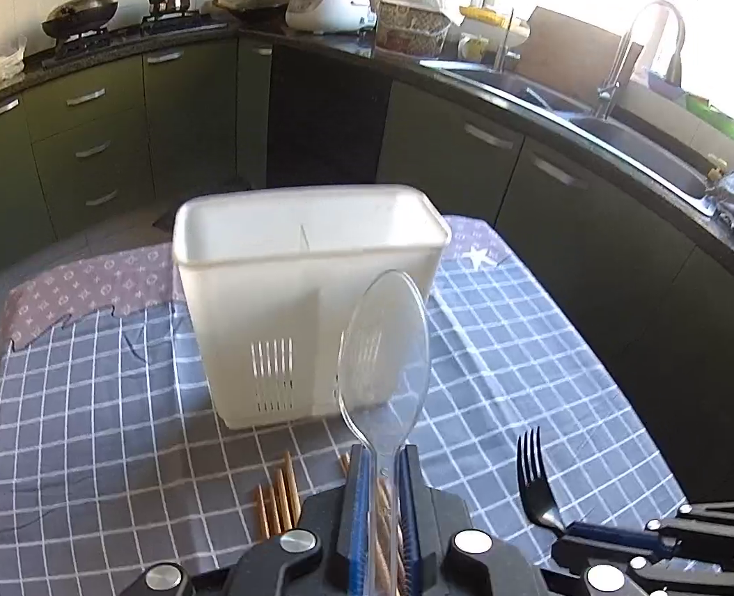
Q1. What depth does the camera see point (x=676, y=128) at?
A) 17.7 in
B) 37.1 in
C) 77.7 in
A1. B

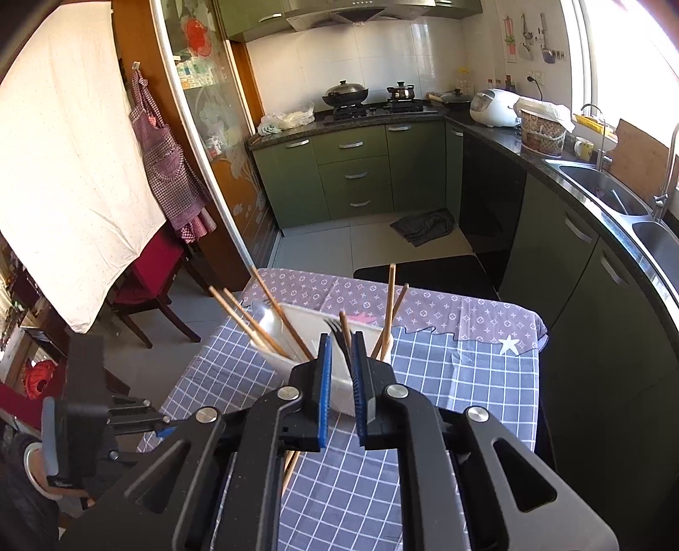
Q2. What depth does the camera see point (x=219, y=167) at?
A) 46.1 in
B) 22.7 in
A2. A

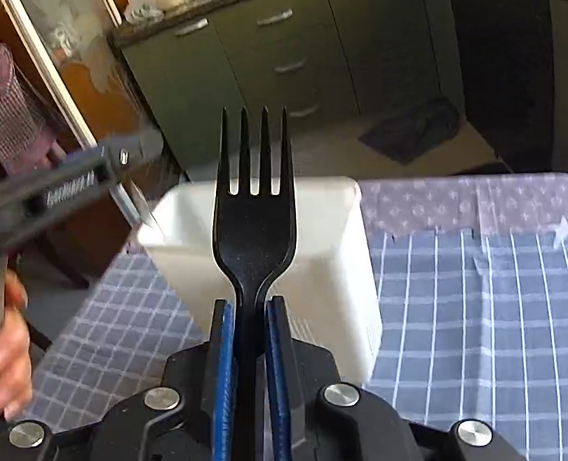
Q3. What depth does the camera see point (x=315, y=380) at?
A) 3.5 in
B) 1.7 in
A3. A

